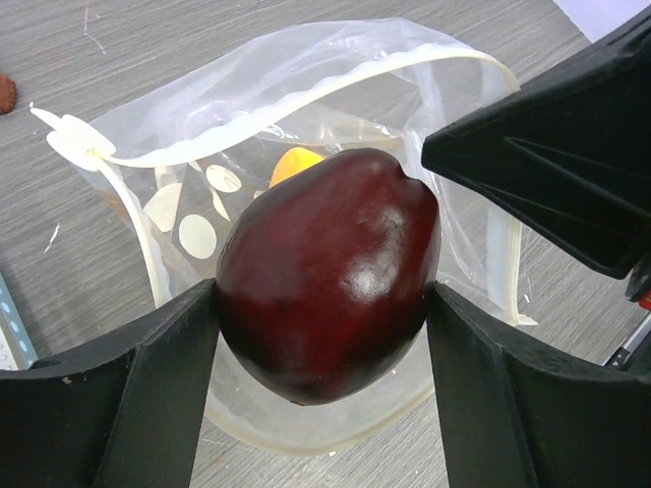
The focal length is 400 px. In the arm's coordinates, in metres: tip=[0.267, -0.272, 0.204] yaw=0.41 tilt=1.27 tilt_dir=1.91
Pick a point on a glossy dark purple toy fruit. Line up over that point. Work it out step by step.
Glossy dark purple toy fruit: pixel (327, 268)
Spot straight below the gripper: (320, 291)
Gap right in the image ≈ -0.006 m
Gap up in the image ≈ -0.004 m
Image right, in the arm's axes = (cos(yaw), sin(yaw)) = (cos(0.41), sin(0.41)) = (0.917, 0.399)
Image up, in the arm's axes = (-sin(yaw), cos(yaw)) = (-0.399, 0.917)
Move = gap right · image right + gap up · image up = -0.006 · (0.917, 0.399) + (-0.004) · (-0.399, 0.917) = (-0.004, -0.006) m
Target = tip + move = (0.267, -0.272) + (-0.004, -0.006) = (0.263, -0.278) m
Distance to move = √((-0.004)² + (-0.006)²) = 0.007 m
Lined up to begin with (within 0.02 m)? 0.007 < 0.02, so yes
